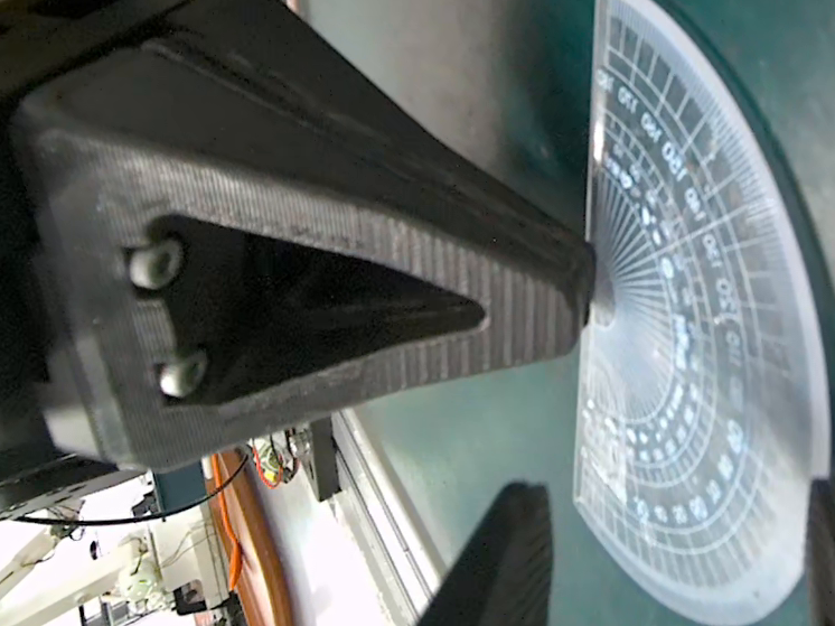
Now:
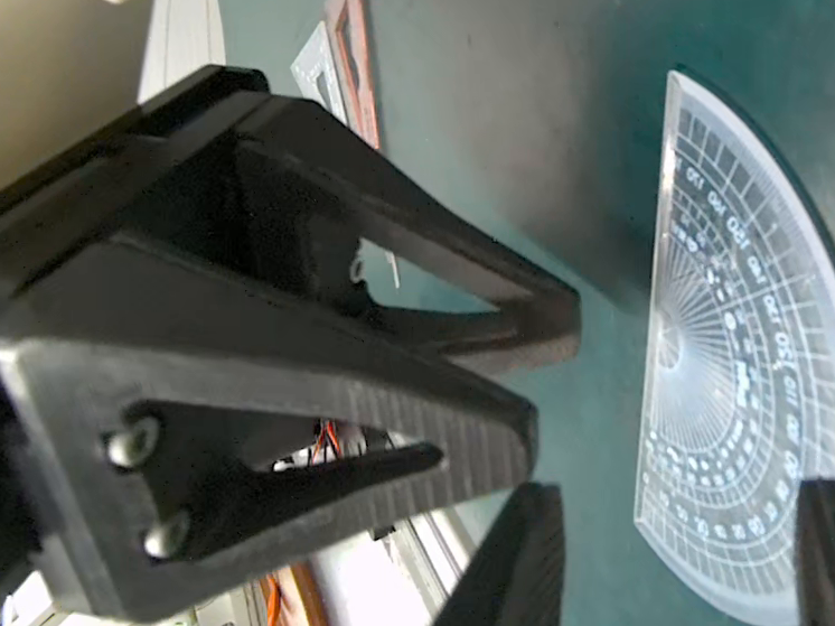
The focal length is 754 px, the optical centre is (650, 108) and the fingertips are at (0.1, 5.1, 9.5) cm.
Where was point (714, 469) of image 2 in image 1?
[653, 441]
